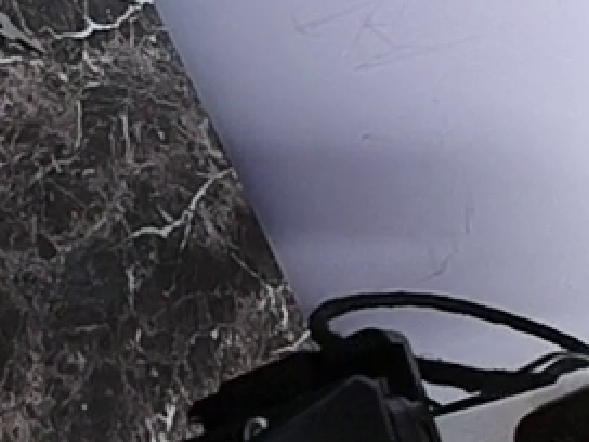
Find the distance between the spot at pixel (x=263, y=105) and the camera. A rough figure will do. It's about 29 inches away.
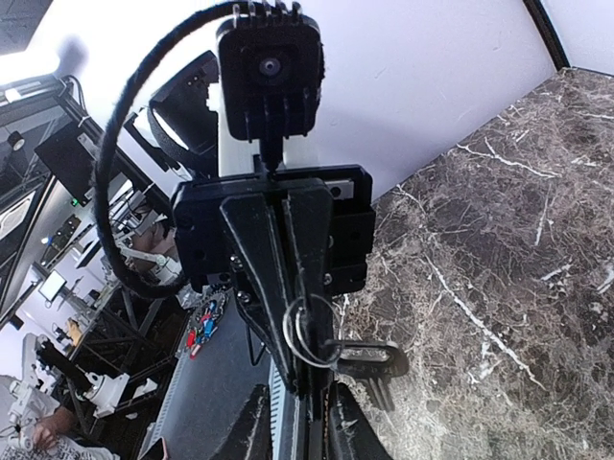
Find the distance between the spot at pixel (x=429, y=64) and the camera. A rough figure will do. It's about 24 inches away.
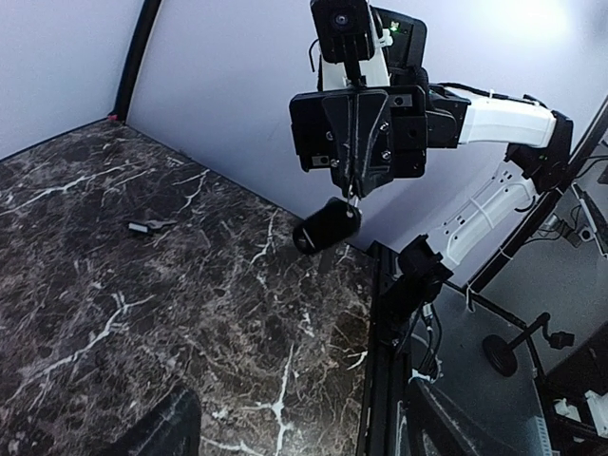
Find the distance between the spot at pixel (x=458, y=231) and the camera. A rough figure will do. It's about 18 inches away.
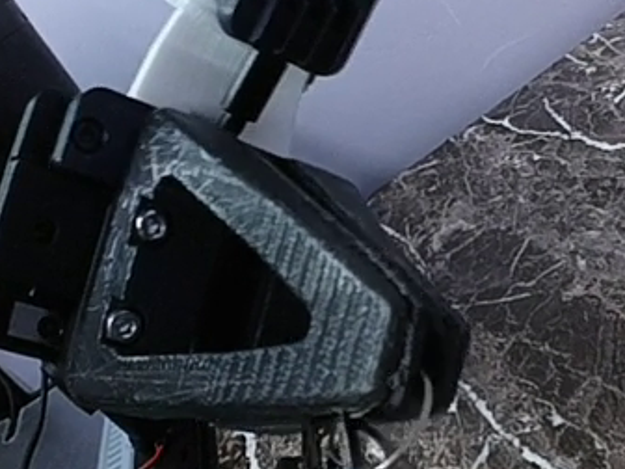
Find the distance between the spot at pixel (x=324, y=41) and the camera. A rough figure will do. It's about 6 inches away.
